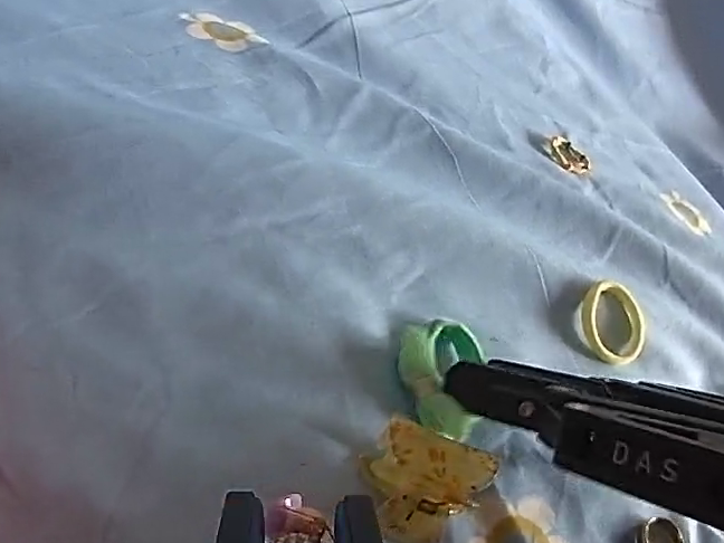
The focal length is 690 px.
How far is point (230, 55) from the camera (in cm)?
34.6
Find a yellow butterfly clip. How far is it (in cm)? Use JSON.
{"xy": [424, 475], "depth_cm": 21.1}
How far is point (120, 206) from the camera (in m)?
0.267
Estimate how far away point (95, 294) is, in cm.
24.3
